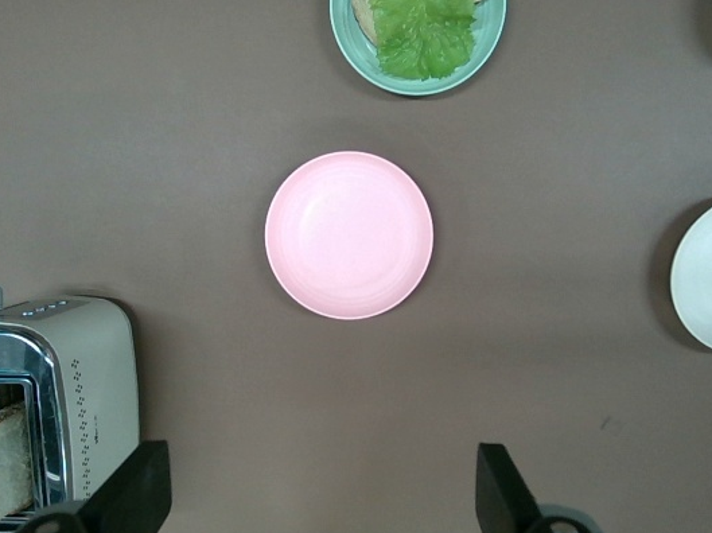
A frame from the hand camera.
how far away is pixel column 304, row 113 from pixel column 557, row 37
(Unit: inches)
12.2
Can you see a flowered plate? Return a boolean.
false
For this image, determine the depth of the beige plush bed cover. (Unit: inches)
not in this picture
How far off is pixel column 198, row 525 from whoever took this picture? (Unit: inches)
27.2
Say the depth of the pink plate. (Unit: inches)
25.2
